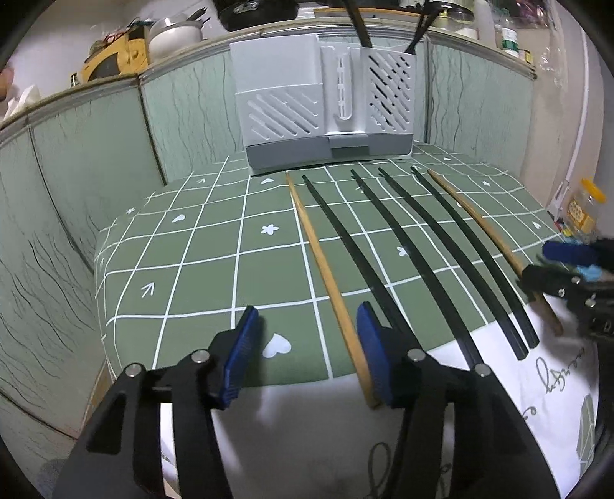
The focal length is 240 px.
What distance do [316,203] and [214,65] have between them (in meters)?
0.624

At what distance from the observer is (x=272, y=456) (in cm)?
7.1

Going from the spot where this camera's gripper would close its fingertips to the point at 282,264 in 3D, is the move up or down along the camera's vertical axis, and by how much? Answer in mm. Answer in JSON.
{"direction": "up", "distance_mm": 28}

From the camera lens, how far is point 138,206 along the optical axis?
0.259 metres

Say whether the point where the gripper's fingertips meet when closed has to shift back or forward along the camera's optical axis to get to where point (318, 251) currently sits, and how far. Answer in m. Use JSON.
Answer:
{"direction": "forward", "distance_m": 0.032}

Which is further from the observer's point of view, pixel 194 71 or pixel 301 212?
pixel 194 71

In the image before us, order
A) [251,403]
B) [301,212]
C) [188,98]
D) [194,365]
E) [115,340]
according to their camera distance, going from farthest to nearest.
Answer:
[188,98], [301,212], [115,340], [251,403], [194,365]

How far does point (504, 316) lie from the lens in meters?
0.106

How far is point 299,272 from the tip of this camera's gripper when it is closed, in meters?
0.032

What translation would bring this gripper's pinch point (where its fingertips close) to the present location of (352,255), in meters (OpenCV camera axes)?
(0.031, -0.034, 0.029)

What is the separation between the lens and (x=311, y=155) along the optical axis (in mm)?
280

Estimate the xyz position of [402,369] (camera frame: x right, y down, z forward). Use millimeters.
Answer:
(33, 39, 69)

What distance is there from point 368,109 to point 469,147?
0.536m

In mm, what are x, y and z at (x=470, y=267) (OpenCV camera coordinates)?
(117, 10, 139)

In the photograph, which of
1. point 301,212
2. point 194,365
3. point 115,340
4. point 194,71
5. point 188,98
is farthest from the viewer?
point 188,98

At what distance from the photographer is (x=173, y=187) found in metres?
0.285

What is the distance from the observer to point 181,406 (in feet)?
0.169

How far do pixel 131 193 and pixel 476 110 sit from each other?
1100 millimetres

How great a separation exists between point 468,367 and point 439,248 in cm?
9.4

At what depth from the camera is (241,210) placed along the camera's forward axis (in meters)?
0.219

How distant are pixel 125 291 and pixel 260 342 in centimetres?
12.4

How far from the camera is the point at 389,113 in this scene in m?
0.263

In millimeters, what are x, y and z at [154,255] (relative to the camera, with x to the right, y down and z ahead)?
(-135, 1, 179)

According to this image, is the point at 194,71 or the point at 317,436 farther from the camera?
the point at 194,71

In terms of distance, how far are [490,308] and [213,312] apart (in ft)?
0.570

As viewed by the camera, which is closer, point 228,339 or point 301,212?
point 228,339

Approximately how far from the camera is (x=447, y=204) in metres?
0.200
